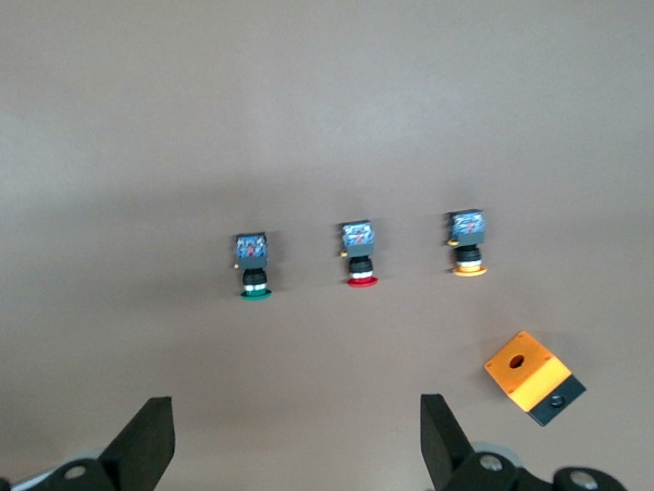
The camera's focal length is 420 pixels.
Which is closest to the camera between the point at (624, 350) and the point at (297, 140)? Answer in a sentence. I'd say the point at (297, 140).
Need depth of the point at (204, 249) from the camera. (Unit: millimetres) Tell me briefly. 511 mm from the camera.
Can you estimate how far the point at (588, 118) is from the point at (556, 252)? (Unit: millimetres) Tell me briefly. Straight line: 164 mm.
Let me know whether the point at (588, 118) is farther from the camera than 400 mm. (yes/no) Yes
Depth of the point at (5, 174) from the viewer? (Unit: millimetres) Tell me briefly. Roughly 479 mm.
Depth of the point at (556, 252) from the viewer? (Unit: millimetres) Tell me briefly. About 532 mm.
